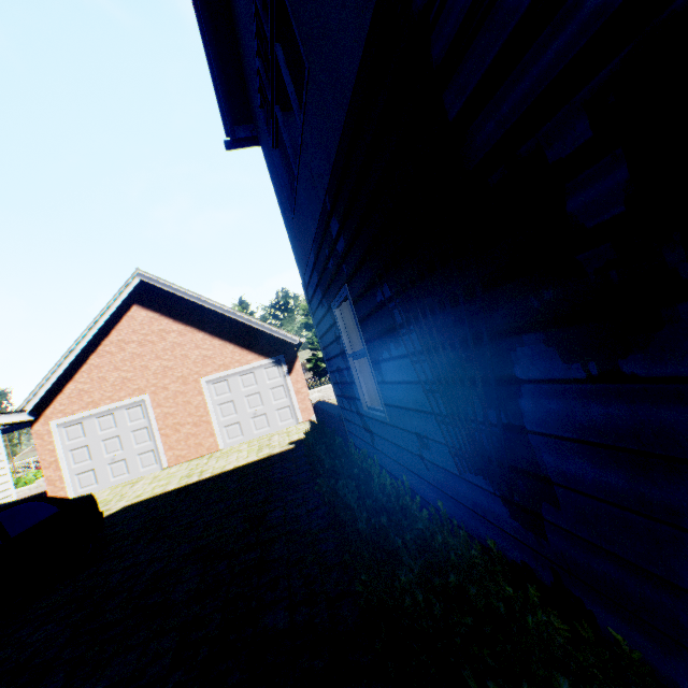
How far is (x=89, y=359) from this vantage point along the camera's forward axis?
44.1 ft

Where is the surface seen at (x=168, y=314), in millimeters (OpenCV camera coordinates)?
(-7245, -1219, 14180)

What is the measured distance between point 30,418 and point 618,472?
16.9m

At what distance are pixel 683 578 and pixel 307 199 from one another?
4.54 m

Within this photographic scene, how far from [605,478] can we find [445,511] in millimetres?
1825

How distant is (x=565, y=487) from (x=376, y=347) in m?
2.15

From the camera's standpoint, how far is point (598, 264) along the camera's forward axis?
3.53 ft

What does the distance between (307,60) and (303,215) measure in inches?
81.5

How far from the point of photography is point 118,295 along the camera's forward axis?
13.3 metres

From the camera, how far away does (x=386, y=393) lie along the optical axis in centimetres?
357

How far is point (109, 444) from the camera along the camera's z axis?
1328 centimetres

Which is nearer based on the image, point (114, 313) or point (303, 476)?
point (303, 476)

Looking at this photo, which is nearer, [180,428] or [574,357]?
[574,357]

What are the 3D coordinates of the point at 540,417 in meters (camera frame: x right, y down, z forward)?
(0.86, 0.32, 1.51)

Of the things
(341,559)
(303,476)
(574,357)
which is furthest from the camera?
(303,476)

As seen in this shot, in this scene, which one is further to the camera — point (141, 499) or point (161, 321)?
point (161, 321)

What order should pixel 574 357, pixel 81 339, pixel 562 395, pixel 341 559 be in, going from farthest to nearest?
pixel 81 339 > pixel 341 559 > pixel 562 395 > pixel 574 357

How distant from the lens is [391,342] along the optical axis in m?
3.00

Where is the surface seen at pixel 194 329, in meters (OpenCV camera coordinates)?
(-6.24, -0.60, 14.30)

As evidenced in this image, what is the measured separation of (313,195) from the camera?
13.6ft

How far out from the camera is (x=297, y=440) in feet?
40.2

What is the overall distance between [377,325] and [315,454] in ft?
17.5

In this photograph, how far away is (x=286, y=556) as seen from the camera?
180 inches
